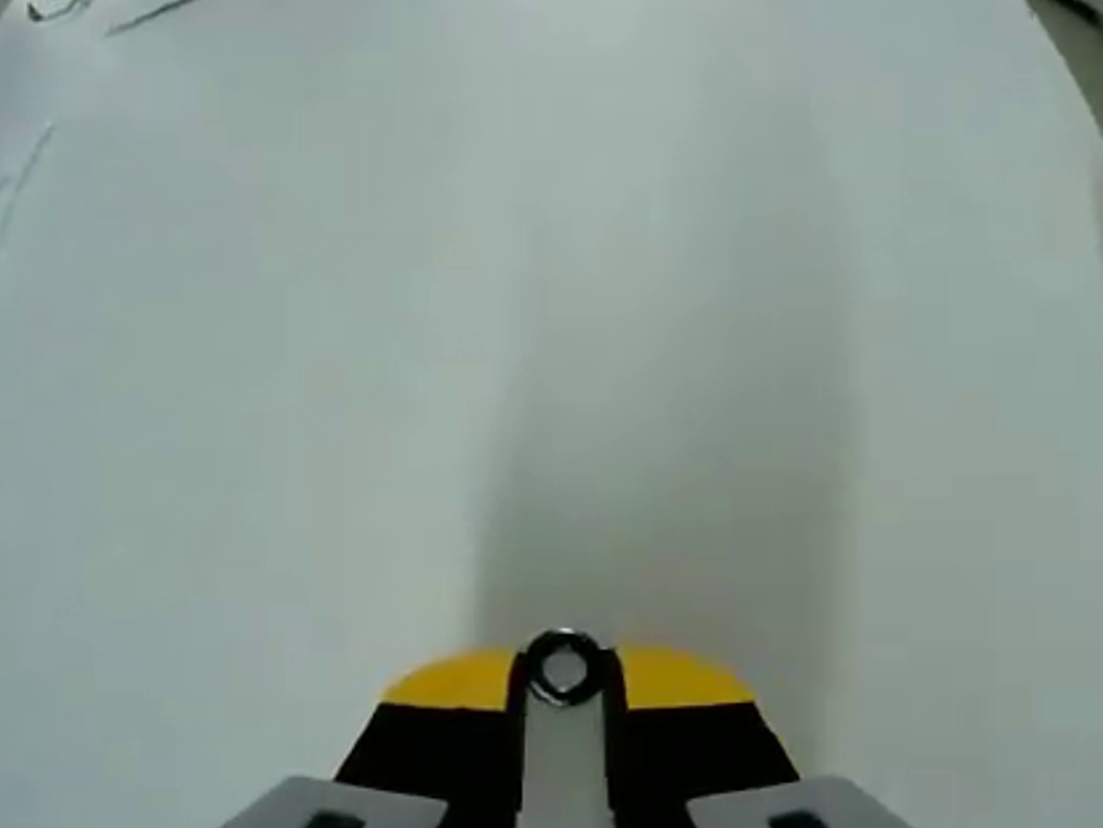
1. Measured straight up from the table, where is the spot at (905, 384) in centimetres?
0.0 cm
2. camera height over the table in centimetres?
13.4 cm
